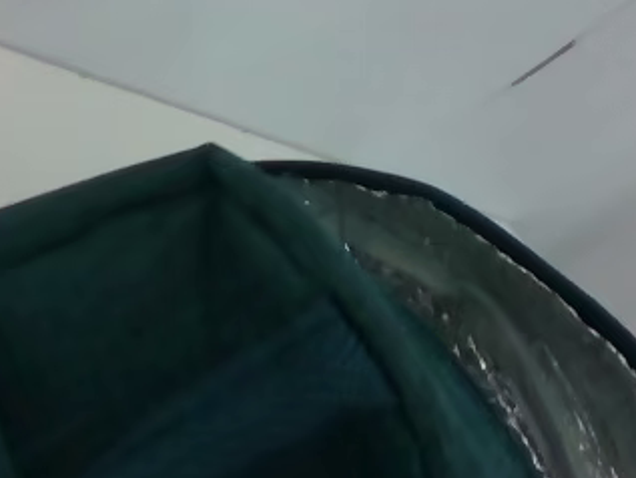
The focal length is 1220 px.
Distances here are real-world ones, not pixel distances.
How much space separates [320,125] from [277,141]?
0.085 feet

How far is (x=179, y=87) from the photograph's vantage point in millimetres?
610

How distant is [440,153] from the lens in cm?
80.9

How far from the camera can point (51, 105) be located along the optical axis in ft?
1.765

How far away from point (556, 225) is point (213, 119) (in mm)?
452

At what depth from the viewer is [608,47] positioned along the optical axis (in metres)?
0.763

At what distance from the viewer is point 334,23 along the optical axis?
2.011 feet

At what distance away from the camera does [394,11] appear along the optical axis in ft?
2.054

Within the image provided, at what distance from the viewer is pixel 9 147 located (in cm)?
49.5

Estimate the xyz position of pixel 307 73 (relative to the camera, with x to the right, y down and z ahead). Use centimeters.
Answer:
(-0.5, -8.8, 64.8)

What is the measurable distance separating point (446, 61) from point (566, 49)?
8.8 centimetres

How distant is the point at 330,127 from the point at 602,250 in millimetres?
488

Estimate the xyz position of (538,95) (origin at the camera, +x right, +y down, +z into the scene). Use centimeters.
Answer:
(13.7, -9.0, 78.6)

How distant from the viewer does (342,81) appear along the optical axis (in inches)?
26.32

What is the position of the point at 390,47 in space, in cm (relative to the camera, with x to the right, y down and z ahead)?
(3.8, -10.2, 65.8)

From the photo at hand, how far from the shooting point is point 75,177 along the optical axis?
52.5cm

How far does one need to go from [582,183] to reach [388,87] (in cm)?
31.3
